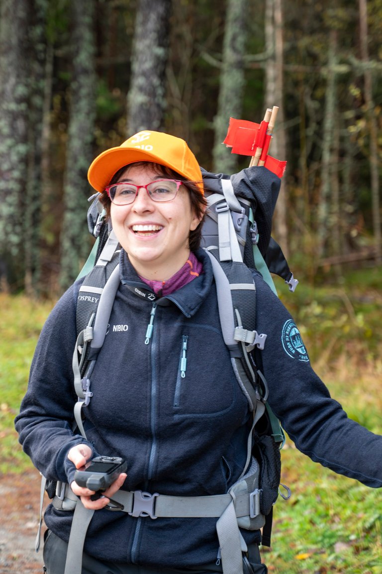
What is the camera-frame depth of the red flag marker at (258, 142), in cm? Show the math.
Edges: (277, 106), (277, 176)
Real size across the view ≈ 31.1 cm
Apparent size = 176 − 106 = 70 px
Focal length ≈ 600 px
Depth = focal length × real size / apparent size = 600 × 31.1 / 70 = 266.6 cm
